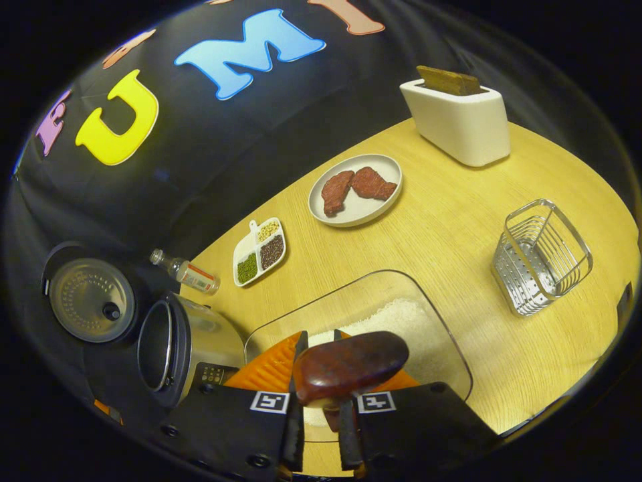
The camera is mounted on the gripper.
Distance from the wooden spoon at (349, 365) to the white toaster at (457, 120)?
A. 36.9 cm
B. 19.1 cm
A

What's the z-distance of the surface at (278, 262) from the camera?
A. 73.6 cm
B. 41.0 cm
B

How far from the camera would you say the small bottle at (186, 270) is?
A. 139.7 cm
B. 43.8 cm
C. 78.3 cm
B

Range to the wooden spoon at (349, 365)?
A. 2.8 cm
B. 5.9 cm
B

Not the pixel distance, the real one: how far is the surface at (397, 320) from the small bottle at (186, 270)?
A. 46.8 cm
B. 84.9 cm
A

